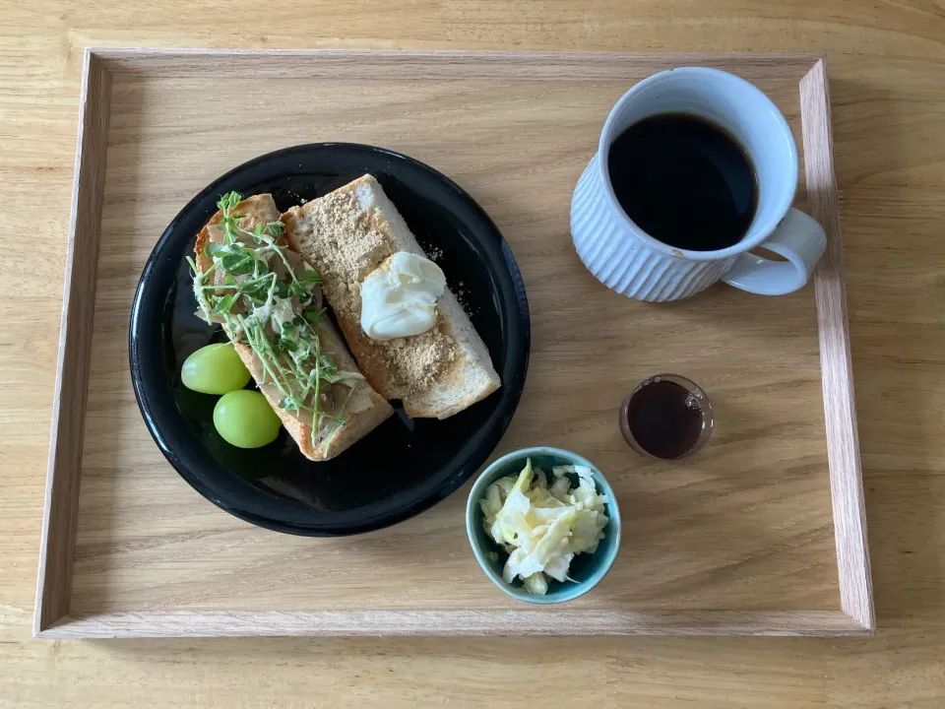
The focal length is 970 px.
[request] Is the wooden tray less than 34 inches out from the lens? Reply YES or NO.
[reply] YES
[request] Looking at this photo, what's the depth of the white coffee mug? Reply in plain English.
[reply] 17.5 inches from the camera.
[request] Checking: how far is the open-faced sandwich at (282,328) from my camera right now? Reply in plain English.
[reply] I'd say 17.9 inches.
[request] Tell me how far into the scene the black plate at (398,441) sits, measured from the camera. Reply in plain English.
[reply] 19.0 inches, roughly.
